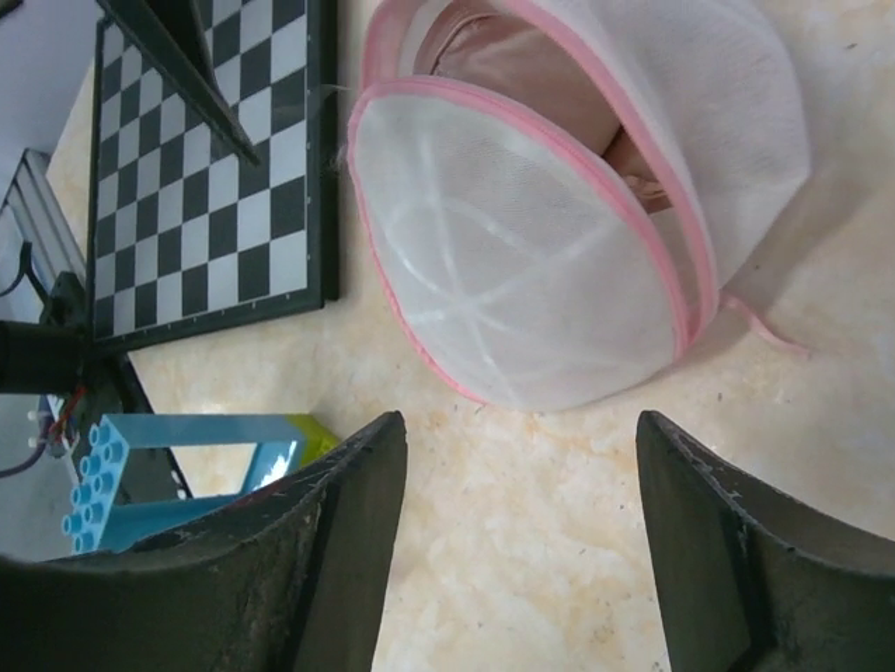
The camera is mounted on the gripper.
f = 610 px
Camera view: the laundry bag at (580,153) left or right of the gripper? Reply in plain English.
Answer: Relative to the gripper, the laundry bag at (580,153) is on the right.
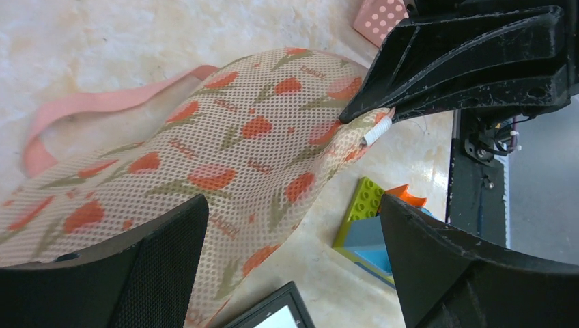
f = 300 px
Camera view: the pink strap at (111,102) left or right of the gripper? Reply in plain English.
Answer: Relative to the gripper, the pink strap at (111,102) is on the left.
